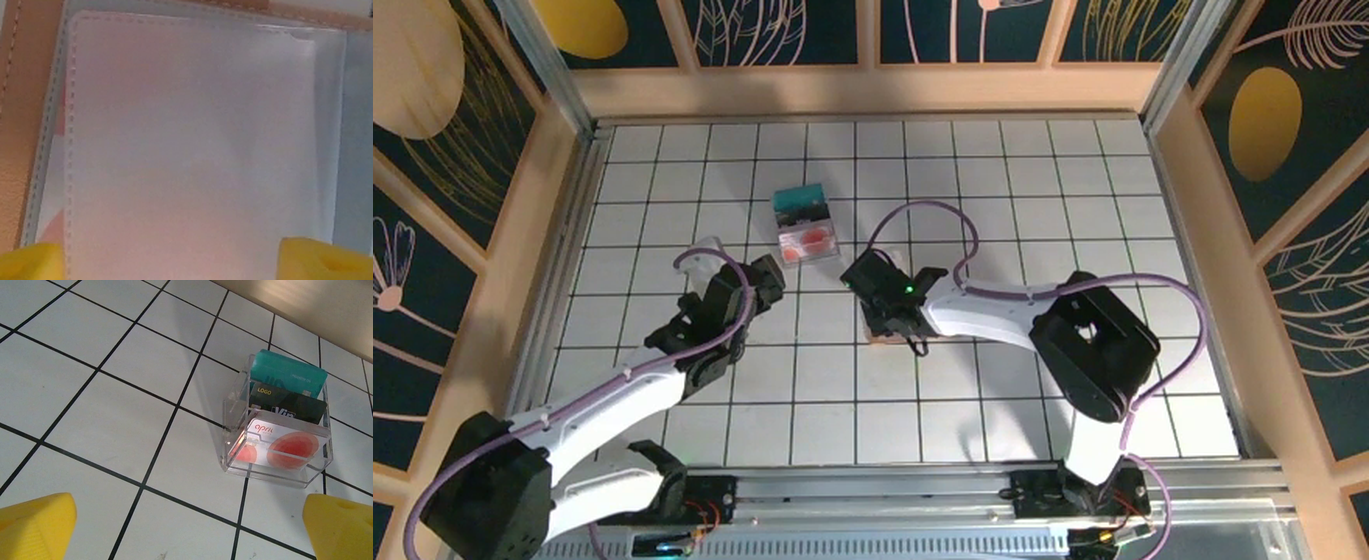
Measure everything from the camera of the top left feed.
camera distance: the point at column 314, row 262 less than the point at column 142, row 269? True or false? Answer: true
Please report the distance between the lens and the point at column 51, row 218. Measure in cm. Answer: 11.7 cm
Please estimate how far the point at column 245, row 108 lies from the point at column 150, row 259. Measure in cm. Answer: 4.0 cm
